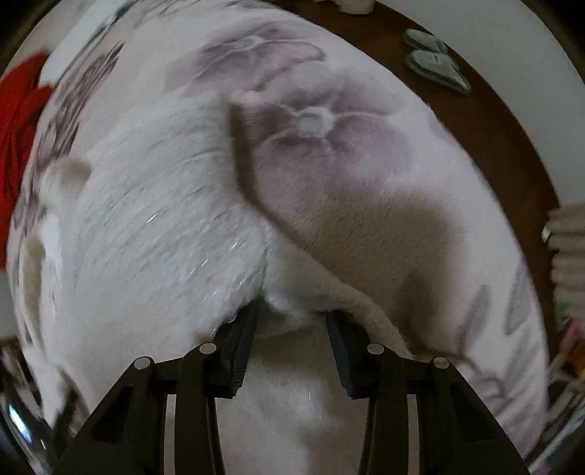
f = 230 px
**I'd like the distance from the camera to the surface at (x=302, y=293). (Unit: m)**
Approx. 0.093 metres.

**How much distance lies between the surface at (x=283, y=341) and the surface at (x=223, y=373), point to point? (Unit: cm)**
Approx. 3.7 centimetres.

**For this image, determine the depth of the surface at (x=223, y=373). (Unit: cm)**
Approx. 6.4 centimetres.

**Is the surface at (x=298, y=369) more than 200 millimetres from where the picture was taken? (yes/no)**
No.

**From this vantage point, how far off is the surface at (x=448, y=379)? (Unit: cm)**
Approx. 5.3 centimetres.

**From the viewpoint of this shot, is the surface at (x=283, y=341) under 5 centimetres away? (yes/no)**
No.

